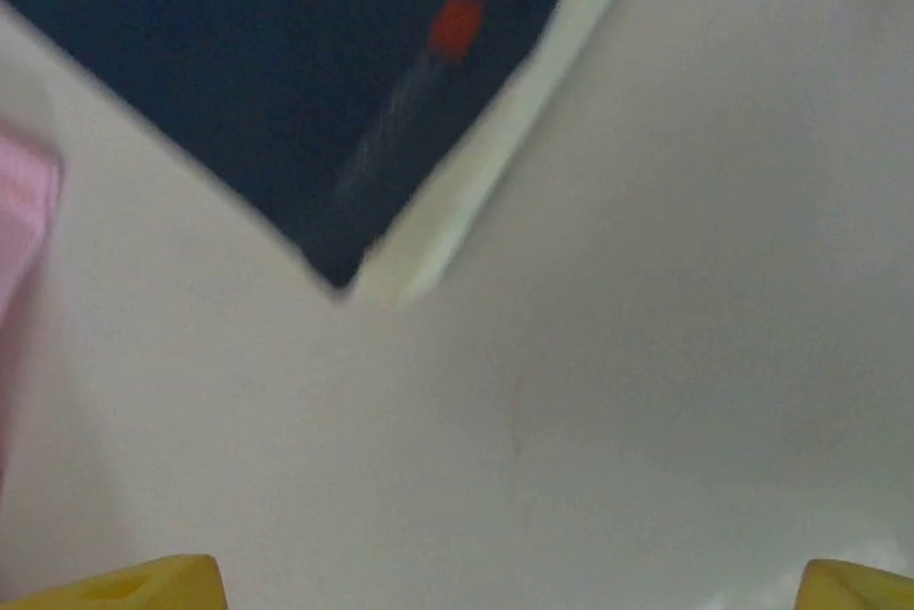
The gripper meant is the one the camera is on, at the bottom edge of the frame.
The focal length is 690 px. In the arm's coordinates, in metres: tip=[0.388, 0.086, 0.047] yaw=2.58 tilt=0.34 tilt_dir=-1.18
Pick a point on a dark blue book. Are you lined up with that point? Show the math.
Dark blue book: at (295, 49)
Going straight down, the gripper lands at: (557, 491)
Gap right in the picture ~ -0.037 m
Gap up in the picture ~ 0.072 m
Picture right, in the arm's axes = (cos(yaw), sin(yaw)) = (cos(2.58), sin(2.58)) = (-0.846, 0.533)
Picture up, in the arm's axes = (-sin(yaw), cos(yaw)) = (-0.533, -0.846)
Move = gap right * picture right + gap up * picture up = -0.037 * (-0.846, 0.533) + 0.072 * (-0.533, -0.846) = (-0.007, -0.081) m
Target = tip + move = (0.388, 0.086) + (-0.007, -0.081) = (0.381, 0.005) m
Distance to move = sqrt((-0.007)**2 + (-0.081)**2) = 0.081 m
Lined up (within 0.02 m)? 0.081 >= 0.02, so no
